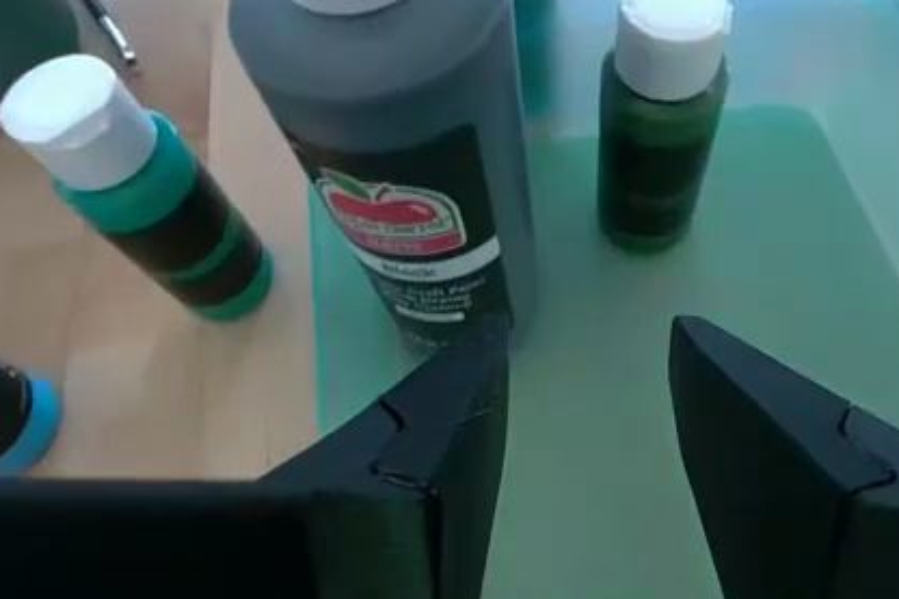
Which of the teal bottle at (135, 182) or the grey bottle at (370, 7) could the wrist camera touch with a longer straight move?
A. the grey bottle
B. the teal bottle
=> B
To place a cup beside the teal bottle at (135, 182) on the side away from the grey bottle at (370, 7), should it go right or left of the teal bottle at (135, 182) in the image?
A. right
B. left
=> B
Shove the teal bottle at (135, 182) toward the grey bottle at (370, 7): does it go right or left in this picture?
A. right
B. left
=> A
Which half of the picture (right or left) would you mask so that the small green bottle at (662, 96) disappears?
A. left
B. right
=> B
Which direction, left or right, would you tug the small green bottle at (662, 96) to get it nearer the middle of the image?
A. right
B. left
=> B
